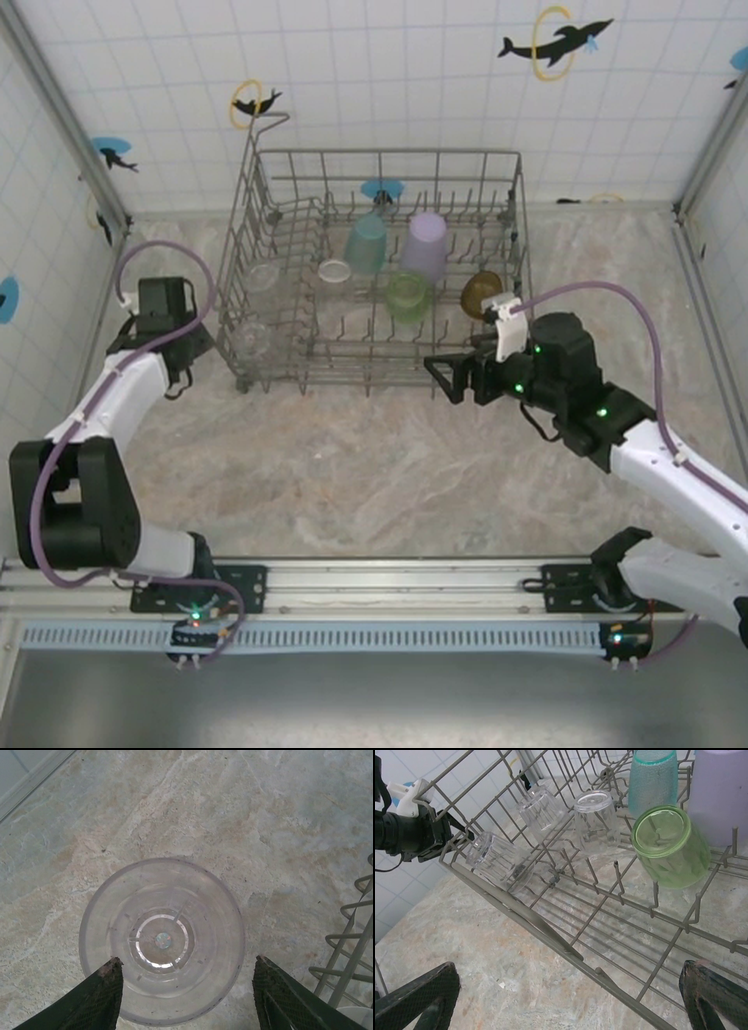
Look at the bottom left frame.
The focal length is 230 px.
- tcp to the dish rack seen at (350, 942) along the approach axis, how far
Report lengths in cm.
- about 10.4 centimeters
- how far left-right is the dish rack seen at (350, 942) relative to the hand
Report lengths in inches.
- 6.3 inches to the right
